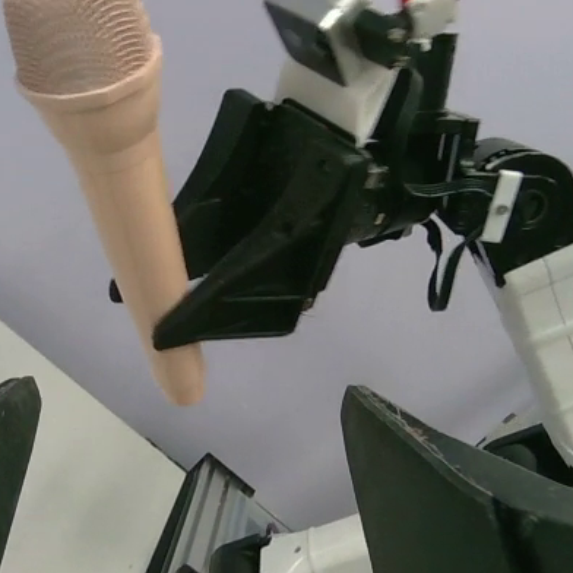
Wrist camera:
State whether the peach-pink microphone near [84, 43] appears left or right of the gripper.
left
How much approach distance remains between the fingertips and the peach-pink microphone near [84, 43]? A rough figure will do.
approx. 10cm
